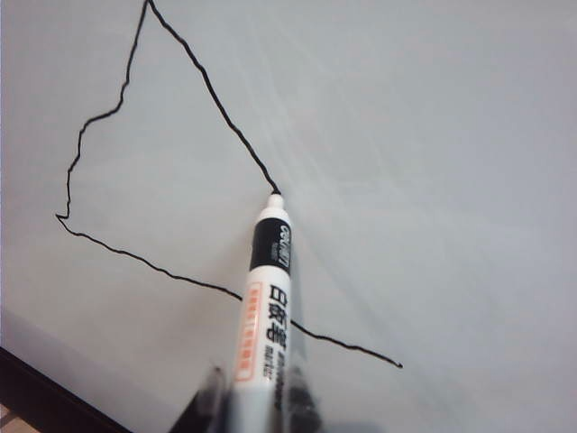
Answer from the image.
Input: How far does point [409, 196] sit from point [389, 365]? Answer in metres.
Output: Looks like 0.083 metres.
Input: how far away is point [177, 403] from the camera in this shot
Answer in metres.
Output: 0.289 metres, roughly.
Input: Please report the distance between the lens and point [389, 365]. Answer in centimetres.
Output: Roughly 18.9 centimetres from the viewpoint.
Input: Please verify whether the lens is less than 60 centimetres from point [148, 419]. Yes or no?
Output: yes
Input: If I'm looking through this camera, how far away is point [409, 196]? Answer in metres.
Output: 0.156 metres from the camera.
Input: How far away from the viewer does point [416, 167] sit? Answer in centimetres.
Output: 15.1 centimetres from the camera.
